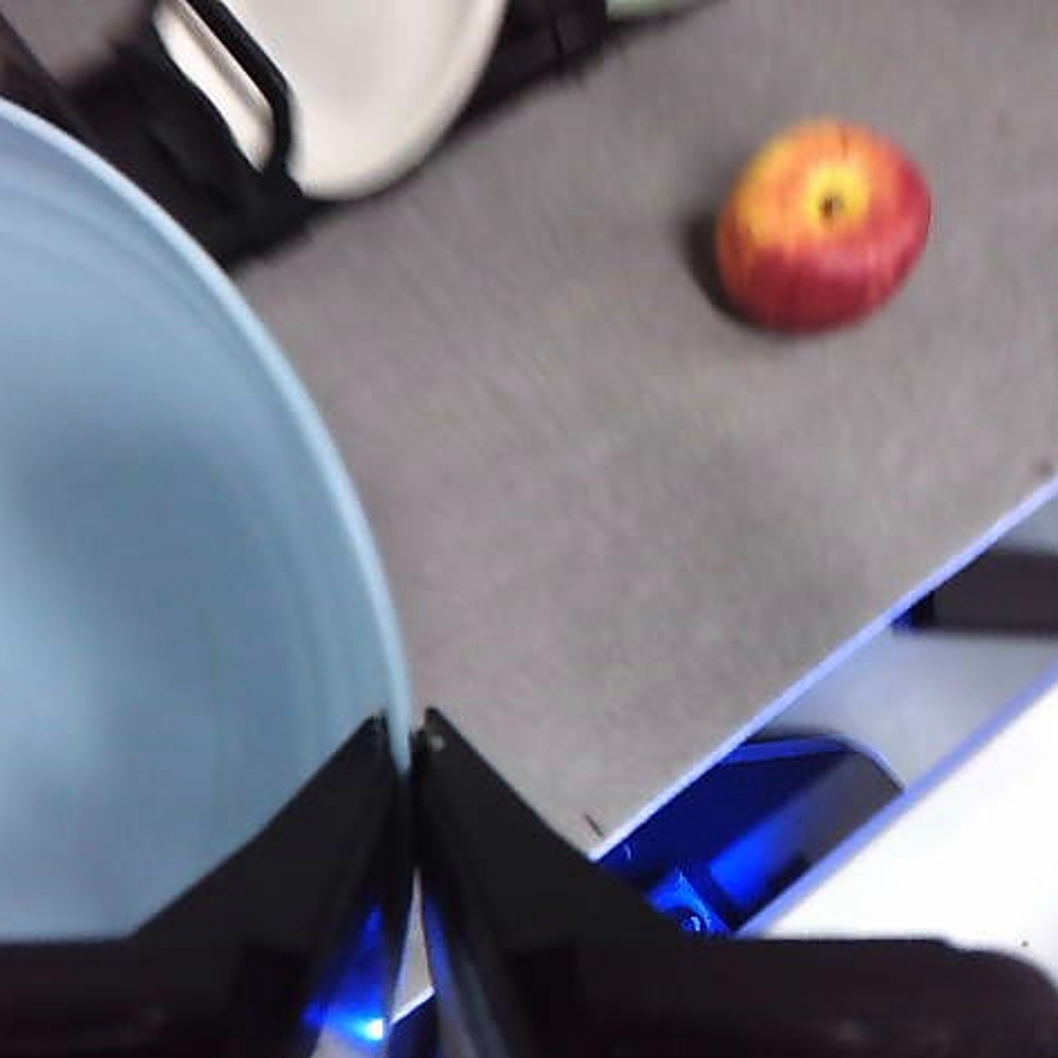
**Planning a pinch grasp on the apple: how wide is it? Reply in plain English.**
I'd put it at 6.8 centimetres.

